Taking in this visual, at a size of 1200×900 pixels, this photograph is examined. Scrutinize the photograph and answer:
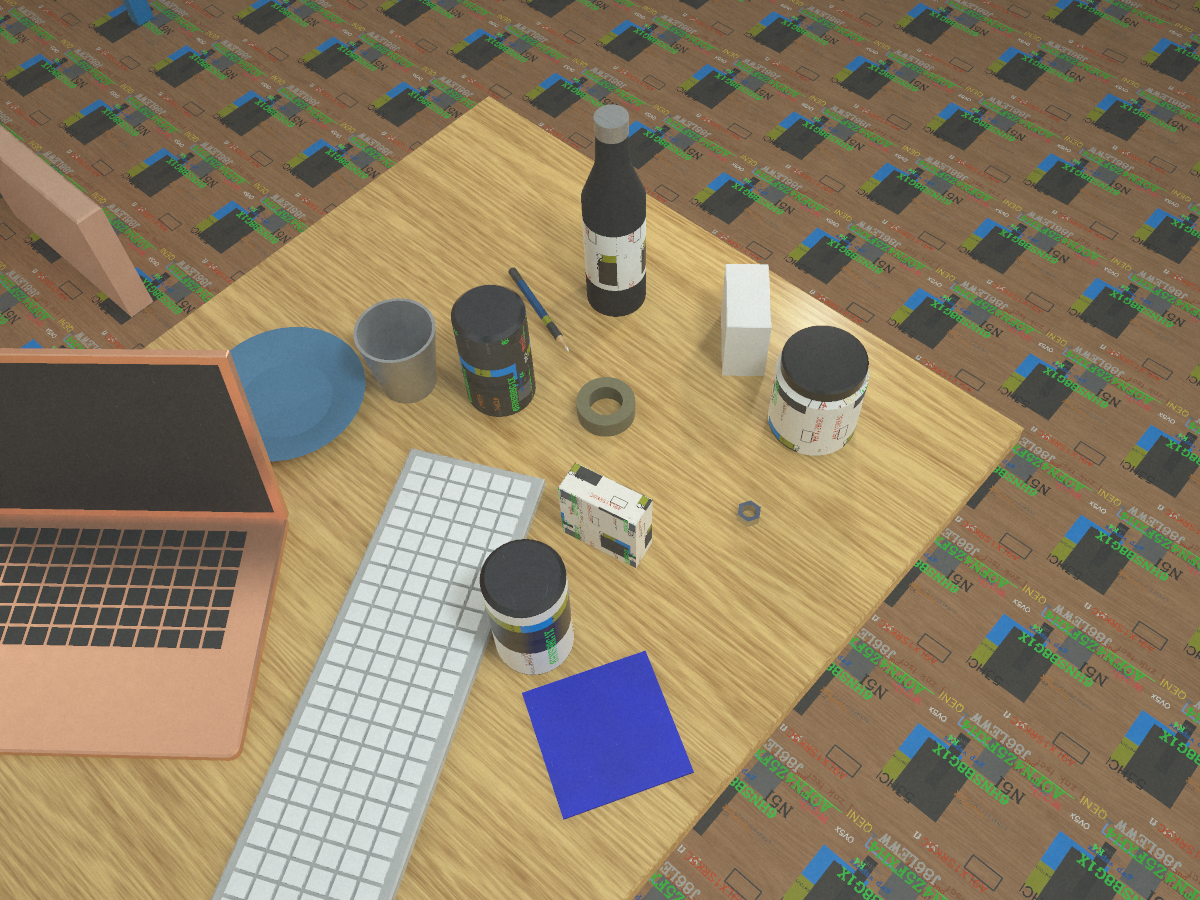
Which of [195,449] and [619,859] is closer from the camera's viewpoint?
[619,859]

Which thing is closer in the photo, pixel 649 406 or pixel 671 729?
pixel 671 729

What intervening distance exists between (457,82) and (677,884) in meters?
1.76

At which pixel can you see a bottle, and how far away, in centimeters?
(614, 220), 103.9 centimeters

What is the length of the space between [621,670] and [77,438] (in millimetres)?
491

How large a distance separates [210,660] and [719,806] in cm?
94.3

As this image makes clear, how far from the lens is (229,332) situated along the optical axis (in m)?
1.16

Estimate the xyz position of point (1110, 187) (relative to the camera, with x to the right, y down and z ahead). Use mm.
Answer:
(1030, -529, 2318)

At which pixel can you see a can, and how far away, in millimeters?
[494, 349], 1002 millimeters

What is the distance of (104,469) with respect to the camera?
985 millimetres

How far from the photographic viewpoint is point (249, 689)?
3.090 ft

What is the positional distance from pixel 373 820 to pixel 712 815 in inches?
35.41

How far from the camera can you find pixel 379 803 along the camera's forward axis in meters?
0.89

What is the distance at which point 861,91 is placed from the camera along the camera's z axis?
2.49m

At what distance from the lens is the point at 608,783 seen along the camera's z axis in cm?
90.0

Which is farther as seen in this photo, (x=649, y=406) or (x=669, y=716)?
(x=649, y=406)

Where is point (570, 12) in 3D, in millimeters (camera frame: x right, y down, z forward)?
(-69, -1016, 2669)

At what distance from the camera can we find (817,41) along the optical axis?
2.59 meters

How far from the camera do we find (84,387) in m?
0.91
